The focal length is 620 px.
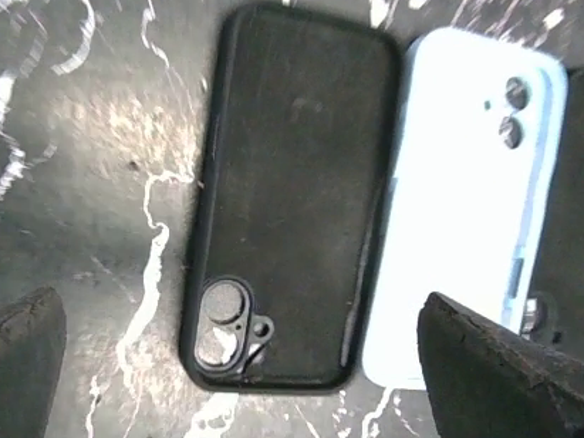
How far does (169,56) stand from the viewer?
0.743ft

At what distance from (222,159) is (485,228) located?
0.412 feet

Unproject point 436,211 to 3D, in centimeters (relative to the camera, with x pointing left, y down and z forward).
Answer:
(-6.3, -0.3, 27.3)

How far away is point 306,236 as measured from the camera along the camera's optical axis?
253 mm

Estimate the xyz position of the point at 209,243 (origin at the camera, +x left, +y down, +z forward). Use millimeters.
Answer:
(32, 10, 238)

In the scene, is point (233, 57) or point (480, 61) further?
point (480, 61)

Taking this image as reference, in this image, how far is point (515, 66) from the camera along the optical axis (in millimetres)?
281

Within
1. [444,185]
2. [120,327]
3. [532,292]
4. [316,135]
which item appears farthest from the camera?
[532,292]

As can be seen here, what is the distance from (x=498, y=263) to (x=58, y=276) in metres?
0.191

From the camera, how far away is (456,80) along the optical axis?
0.271m

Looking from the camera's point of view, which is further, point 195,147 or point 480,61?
point 480,61

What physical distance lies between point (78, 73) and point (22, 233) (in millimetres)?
61

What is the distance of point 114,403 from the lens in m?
0.231

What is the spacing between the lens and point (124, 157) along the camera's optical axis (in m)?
0.224

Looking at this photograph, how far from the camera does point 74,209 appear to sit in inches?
8.61

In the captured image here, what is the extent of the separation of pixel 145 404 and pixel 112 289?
1.89 inches

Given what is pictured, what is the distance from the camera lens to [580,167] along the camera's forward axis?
30.0 cm

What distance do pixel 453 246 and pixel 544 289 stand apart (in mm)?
57

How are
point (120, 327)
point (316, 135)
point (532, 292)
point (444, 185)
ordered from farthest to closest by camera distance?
point (532, 292)
point (444, 185)
point (316, 135)
point (120, 327)

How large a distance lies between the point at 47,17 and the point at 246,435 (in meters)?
0.179

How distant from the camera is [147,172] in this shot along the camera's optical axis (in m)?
0.227

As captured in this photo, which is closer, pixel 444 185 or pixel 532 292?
pixel 444 185

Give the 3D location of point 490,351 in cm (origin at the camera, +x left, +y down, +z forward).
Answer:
(-3.4, 2.3, 10.7)
